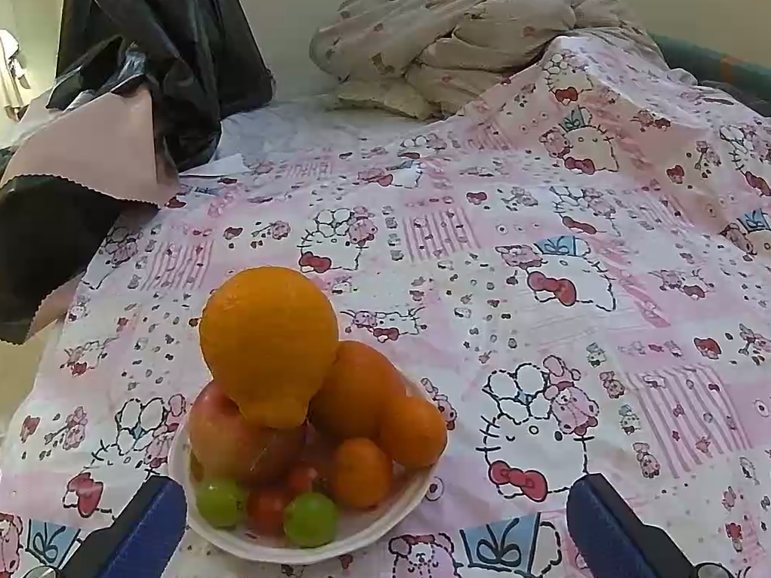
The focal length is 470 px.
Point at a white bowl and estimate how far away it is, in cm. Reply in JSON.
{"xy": [358, 528], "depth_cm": 27.7}
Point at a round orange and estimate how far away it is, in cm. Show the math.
Position in the image: (413, 432)
Edge pixels: (382, 416), (444, 447)
Apparent span = √((444 - 382)² + (447 - 416)²) = 69 px
Real span ≈ 4.3 cm
Depth = focal length · real span / apparent span = 470 · 4.3 / 69 = 29.3 cm
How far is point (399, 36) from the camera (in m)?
0.926
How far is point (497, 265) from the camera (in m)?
0.477
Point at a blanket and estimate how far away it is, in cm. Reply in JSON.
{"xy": [421, 47], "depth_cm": 91.8}
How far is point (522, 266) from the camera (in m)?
0.465
